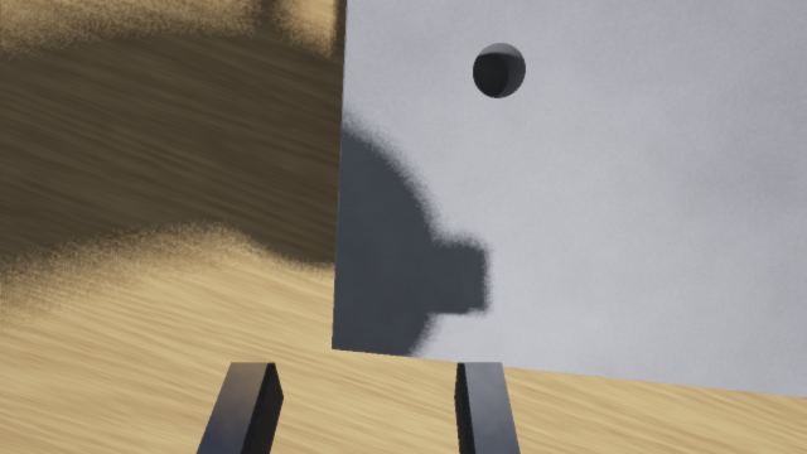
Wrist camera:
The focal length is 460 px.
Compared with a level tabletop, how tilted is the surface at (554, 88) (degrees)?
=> 0
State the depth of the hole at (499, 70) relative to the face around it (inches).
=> 1
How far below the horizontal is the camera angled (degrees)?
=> 75
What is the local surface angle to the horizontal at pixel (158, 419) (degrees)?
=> 0
